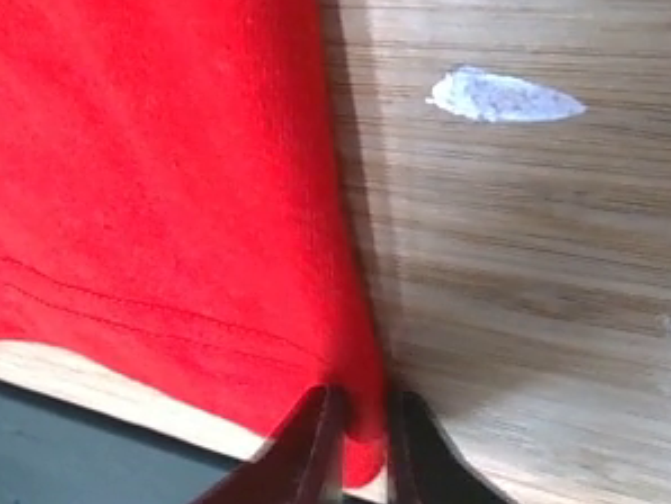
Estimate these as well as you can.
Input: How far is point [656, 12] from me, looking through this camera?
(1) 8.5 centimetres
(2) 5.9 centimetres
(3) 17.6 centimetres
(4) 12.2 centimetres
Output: 1
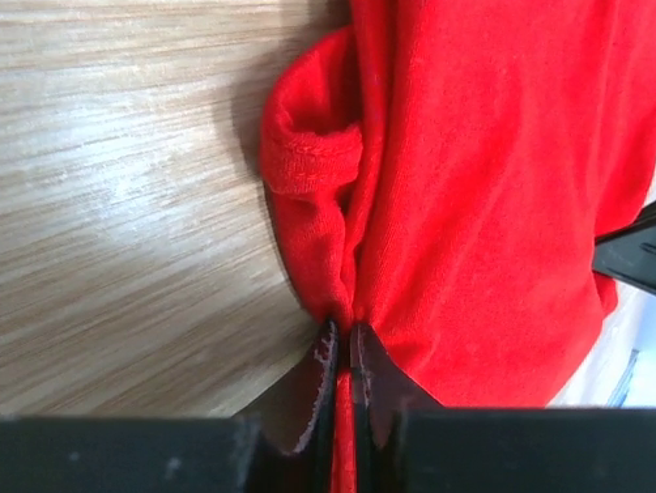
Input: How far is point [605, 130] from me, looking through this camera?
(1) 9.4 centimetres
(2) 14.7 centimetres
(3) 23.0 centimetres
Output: 3
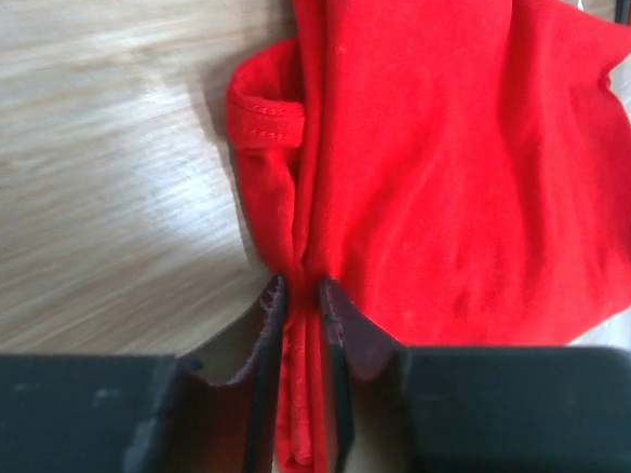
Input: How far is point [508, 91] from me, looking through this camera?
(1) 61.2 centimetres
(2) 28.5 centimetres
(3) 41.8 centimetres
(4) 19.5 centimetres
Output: 4
